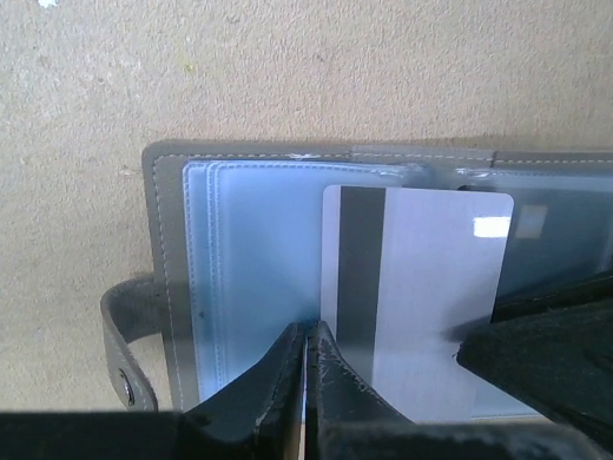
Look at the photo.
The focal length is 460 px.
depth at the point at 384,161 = 5.4 in
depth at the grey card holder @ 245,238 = 5.4 in
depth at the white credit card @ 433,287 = 5.5 in
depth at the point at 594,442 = 4.5 in
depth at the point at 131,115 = 5.1 in
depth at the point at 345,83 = 5.1 in
